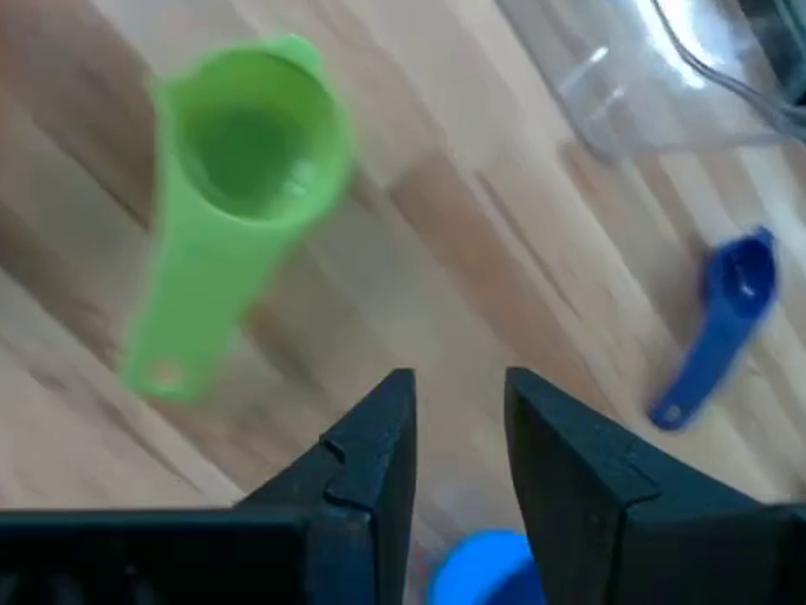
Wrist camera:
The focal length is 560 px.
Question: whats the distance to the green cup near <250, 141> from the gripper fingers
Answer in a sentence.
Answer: Distance from the claw tips to the green cup near <250, 141> is estimated at 163 mm.

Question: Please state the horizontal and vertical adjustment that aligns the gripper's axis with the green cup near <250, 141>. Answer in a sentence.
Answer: In the tool frame, pointing the fingers straight at the green cup near <250, 141> calls for a shift of 77 mm left and 34 mm up.

